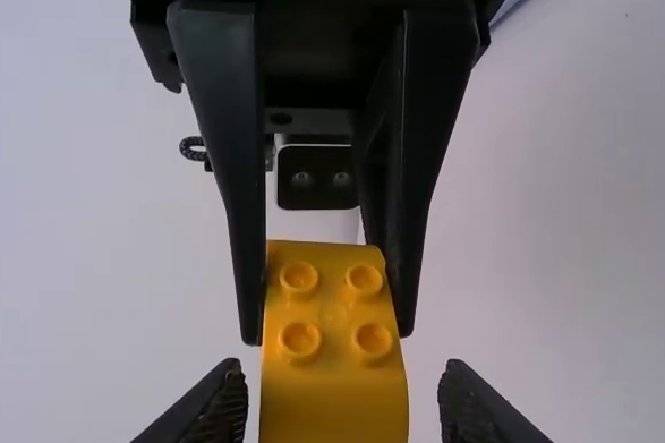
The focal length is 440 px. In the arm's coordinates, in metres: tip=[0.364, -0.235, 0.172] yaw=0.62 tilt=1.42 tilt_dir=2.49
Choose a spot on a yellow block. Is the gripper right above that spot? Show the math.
Yellow block: at (334, 427)
Where the gripper would land: (340, 383)
Offset right in the image ≈ -0.004 m
Offset up in the image ≈ -0.008 m
Image right, in the arm's axes = (cos(yaw), sin(yaw)) = (cos(0.62), sin(0.62)) = (0.814, 0.581)
Image up, in the arm's axes = (-sin(yaw), cos(yaw)) = (-0.581, 0.814)
Move = offset right × image right + offset up × image up = -0.004 × (0.814, 0.581) + (-0.008) × (-0.581, 0.814) = (0.001, -0.009) m
Goal = tip + move = (0.364, -0.235) + (0.001, -0.009) = (0.365, -0.244) m
Length of the move = √(0.001² + (-0.009)²) = 0.009 m
Lined up (within 0.02 m)? 0.009 < 0.02, so yes
